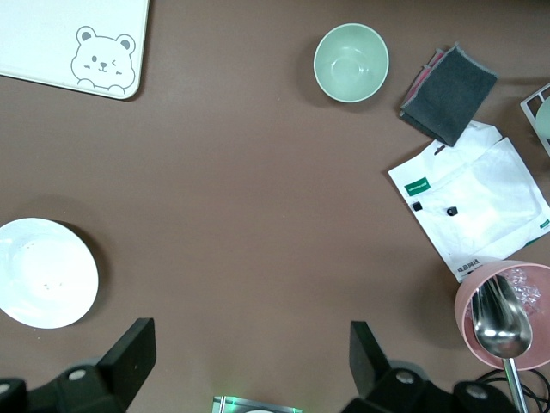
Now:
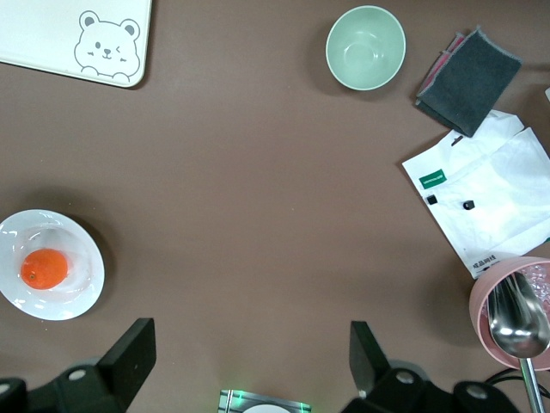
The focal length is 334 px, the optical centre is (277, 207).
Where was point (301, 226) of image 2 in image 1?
[291, 233]
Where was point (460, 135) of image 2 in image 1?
[442, 145]
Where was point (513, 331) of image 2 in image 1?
[496, 332]
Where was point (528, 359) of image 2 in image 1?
[511, 359]
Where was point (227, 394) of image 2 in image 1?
[220, 401]
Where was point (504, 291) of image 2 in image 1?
[487, 293]
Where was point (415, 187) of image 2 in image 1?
[401, 194]
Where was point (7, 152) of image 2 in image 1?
[2, 162]
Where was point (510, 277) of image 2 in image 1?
[493, 280]
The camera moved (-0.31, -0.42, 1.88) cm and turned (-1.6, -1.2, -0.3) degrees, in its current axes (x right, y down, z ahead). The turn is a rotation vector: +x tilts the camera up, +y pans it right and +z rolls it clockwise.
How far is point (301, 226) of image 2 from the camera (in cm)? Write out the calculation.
Match in image 1: (291, 233)
Lens distortion: small
Corrected for the turn = (291, 233) rotated by (1.6, 1.2, 0.3) degrees = (298, 224)
Shift in x = 298 - 301 = -3 px, too small to triangulate
Estimated depth ≈ 62.0 cm
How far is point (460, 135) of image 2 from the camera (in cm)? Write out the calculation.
Match in image 1: (442, 145)
Lens distortion: small
Corrected for the turn = (442, 145) rotated by (1.6, 1.2, 0.3) degrees = (452, 135)
Shift in x = 452 - 460 = -8 px, too small to triangulate
Estimated depth ≈ 56.4 cm
